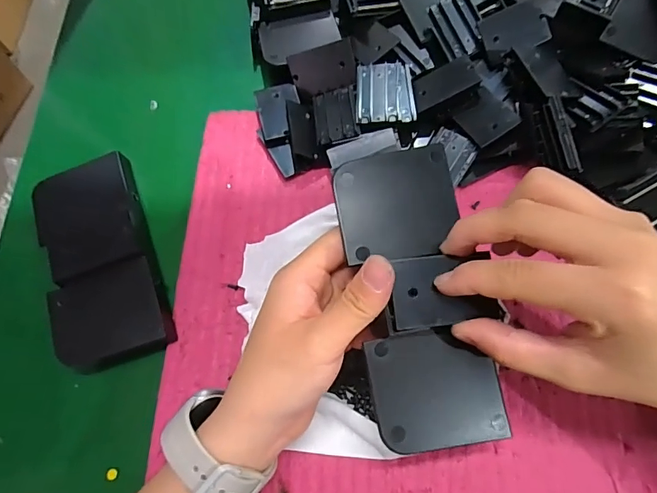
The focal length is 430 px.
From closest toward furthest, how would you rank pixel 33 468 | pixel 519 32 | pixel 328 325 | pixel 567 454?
pixel 328 325 → pixel 567 454 → pixel 33 468 → pixel 519 32

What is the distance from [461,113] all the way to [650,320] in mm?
232

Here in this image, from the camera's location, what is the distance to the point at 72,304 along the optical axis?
1.007ft

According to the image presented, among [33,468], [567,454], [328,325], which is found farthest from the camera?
[33,468]

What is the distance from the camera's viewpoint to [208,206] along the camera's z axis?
1.140 feet

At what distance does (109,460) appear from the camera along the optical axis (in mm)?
292

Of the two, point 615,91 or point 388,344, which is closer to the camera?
point 388,344

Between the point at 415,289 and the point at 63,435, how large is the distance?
26.2cm

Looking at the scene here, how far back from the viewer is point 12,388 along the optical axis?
313 millimetres

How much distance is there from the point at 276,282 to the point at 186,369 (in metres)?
0.12

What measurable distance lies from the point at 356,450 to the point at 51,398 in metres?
0.22

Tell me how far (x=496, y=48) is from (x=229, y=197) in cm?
24.3

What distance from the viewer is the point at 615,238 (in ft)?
0.57

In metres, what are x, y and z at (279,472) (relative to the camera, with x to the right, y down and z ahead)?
(-0.031, 0.143, 0.274)

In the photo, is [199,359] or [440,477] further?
[199,359]

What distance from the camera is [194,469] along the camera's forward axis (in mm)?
214

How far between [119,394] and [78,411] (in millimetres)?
31

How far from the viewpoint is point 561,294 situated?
0.567 feet

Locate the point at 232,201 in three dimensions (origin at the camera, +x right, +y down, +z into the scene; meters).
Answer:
(-0.077, -0.036, 0.349)

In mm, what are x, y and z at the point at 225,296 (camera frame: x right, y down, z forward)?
(-75, 36, 319)

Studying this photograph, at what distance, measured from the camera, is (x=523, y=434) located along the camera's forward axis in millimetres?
271

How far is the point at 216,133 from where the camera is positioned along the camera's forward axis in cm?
37.5

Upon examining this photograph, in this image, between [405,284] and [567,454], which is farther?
[567,454]
